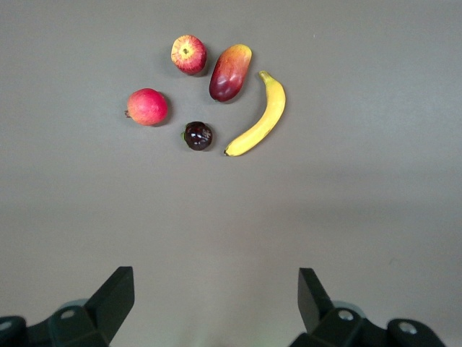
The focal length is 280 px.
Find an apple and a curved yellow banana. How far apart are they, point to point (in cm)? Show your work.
Apple: pixel (188, 50), depth ~ 53.8 cm
Curved yellow banana: pixel (246, 141), depth ~ 58.4 cm
Gap across the image ~ 20.5 cm
Depth gap = 58.4 - 53.8 = 4.6 cm
Total distance = sqrt(gap across the image**2 + depth gap**2) = sqrt(20.5**2 + 4.6**2) = 21.0 cm
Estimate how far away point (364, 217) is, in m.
0.628
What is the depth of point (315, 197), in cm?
62.8
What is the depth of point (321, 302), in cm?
11.6
